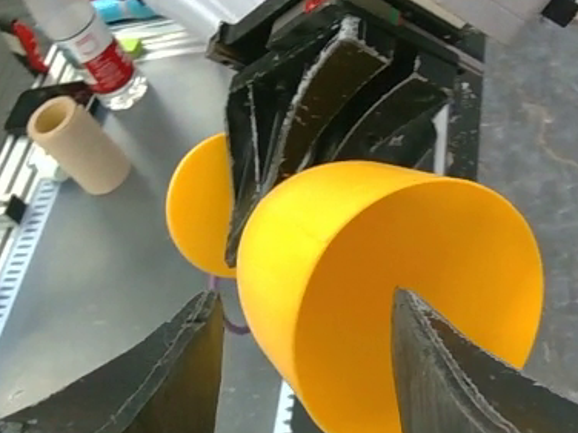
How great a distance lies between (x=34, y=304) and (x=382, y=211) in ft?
2.104

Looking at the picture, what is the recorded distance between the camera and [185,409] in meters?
0.101

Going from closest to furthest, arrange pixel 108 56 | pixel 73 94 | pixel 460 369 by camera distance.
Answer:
pixel 460 369 < pixel 108 56 < pixel 73 94

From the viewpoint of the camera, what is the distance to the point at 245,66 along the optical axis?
0.301 m

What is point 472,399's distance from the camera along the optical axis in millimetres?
82

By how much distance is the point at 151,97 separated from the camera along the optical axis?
85.3cm

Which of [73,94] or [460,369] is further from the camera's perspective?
[73,94]

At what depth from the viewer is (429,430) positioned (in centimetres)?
9.5

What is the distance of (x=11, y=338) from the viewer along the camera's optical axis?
2.348 ft

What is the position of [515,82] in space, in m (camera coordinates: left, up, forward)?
(-0.230, 0.136, 0.665)

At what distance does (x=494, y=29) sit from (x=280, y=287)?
0.334 ft

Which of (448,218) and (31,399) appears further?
(31,399)

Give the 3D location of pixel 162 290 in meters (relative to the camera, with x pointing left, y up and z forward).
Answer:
(0.128, -0.076, 0.677)

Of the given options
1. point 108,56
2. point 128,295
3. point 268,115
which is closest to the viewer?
point 268,115

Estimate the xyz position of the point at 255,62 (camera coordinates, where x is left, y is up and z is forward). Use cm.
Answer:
(1.4, 6.7, 29.1)

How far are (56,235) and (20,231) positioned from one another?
58mm

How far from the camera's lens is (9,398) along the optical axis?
67.2 cm

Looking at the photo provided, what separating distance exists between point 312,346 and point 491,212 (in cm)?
6.2

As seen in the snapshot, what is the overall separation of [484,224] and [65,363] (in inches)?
22.83

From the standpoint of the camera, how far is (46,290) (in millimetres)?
733

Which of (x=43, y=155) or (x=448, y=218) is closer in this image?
(x=448, y=218)

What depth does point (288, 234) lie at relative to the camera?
0.189m

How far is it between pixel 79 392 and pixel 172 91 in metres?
0.785
